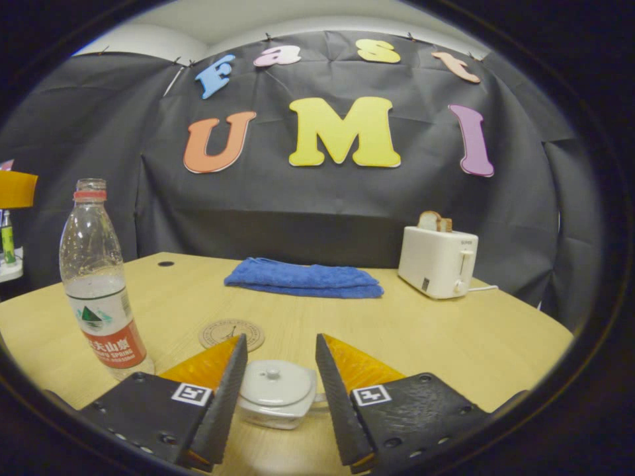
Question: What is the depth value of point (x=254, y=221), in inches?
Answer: Roughly 25.1 in.

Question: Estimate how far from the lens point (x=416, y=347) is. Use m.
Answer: Somewhere near 0.243 m.

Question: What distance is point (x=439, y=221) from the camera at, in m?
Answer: It's about 0.470 m away.

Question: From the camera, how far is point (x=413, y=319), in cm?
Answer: Roughly 33.0 cm.

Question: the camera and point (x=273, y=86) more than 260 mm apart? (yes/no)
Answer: yes

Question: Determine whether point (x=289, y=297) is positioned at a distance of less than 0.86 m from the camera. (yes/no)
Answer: yes

